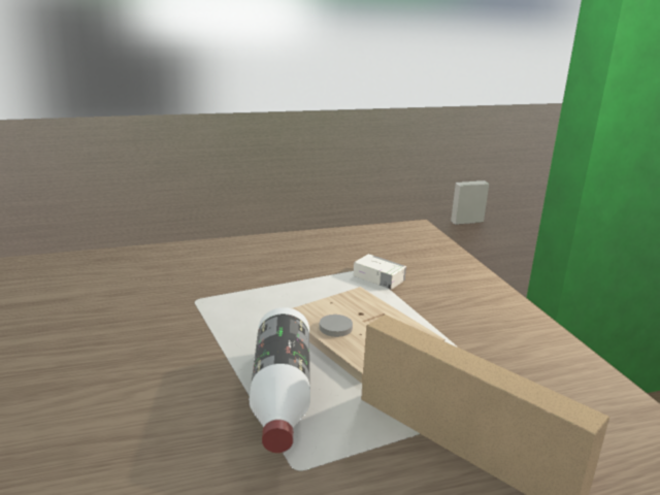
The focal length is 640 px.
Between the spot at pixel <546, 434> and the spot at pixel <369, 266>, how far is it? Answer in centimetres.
45.9 cm.

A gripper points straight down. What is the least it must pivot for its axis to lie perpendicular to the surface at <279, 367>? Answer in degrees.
1°.

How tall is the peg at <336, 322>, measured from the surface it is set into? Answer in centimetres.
0.8 cm.

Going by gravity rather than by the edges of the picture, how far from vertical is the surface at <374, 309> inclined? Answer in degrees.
89°.

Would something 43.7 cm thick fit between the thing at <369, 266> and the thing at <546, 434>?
No.

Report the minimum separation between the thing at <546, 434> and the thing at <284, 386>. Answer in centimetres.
5.8 cm.

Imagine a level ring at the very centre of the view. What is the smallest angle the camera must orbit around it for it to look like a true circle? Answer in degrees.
66°.

